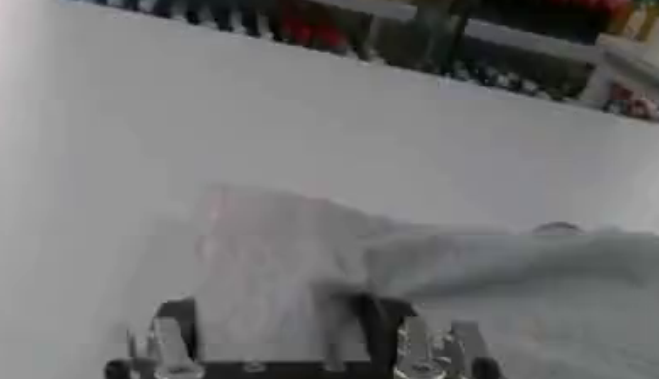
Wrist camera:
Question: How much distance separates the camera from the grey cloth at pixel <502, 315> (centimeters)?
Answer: about 27.8 centimeters

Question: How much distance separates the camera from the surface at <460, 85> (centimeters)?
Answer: about 62.9 centimeters

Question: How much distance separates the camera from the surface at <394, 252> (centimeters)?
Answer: about 27.8 centimeters

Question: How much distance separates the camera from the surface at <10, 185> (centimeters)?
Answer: about 25.6 centimeters

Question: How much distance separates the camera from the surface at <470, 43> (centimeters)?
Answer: about 164.7 centimeters

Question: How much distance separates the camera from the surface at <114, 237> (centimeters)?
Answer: about 24.9 centimeters

